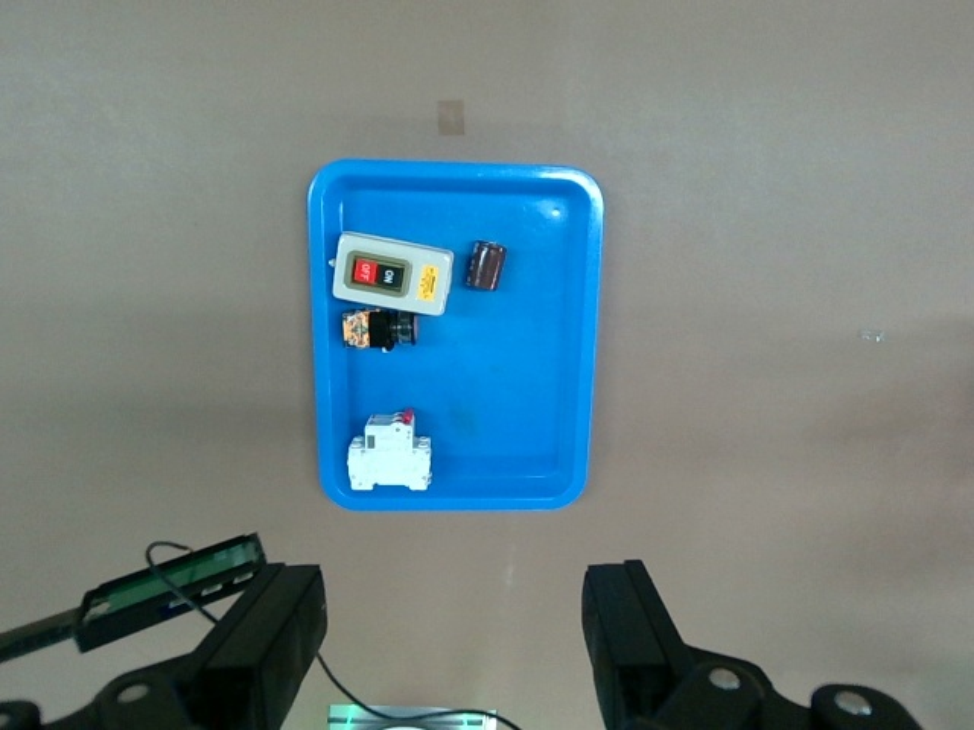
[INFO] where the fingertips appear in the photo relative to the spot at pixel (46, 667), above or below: above
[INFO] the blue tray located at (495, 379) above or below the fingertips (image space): above
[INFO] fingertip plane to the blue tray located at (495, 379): 43 cm
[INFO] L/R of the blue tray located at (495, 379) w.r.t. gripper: right
